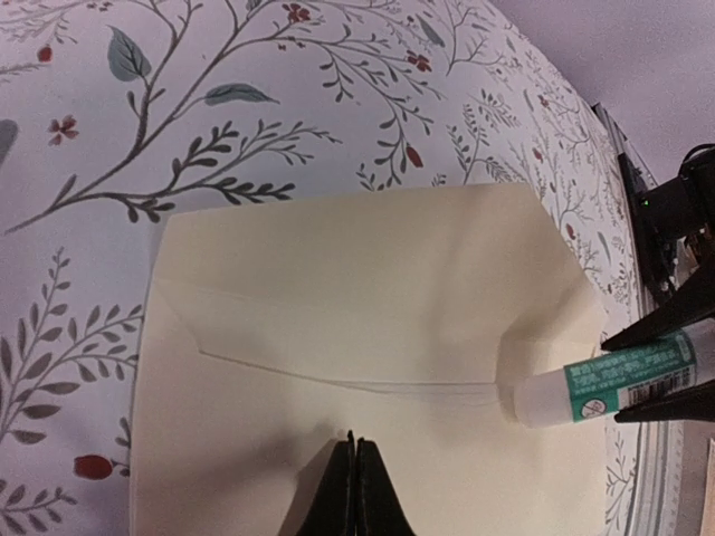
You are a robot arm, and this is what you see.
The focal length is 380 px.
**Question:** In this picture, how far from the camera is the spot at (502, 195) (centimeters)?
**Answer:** 12.3

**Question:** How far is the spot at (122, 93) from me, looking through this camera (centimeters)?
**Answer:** 10.0

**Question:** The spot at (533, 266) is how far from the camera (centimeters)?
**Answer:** 14.2

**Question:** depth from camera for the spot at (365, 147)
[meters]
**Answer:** 0.146

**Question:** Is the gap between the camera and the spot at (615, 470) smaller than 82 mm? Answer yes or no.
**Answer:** no

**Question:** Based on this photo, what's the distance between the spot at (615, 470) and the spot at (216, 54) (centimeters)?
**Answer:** 29.4

